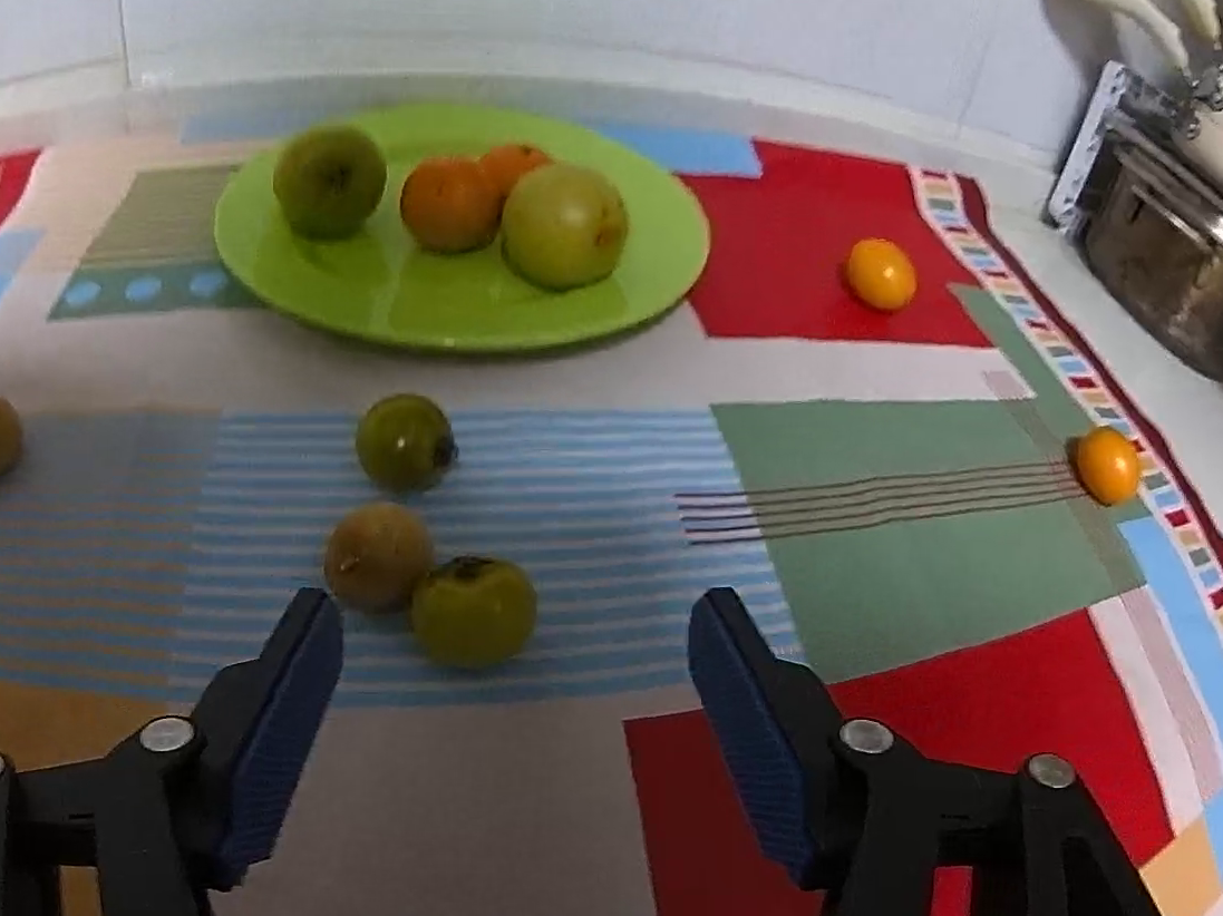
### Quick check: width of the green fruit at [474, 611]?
Approx. 30 millimeters.

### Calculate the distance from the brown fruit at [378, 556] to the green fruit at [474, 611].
Approx. 27 millimeters.

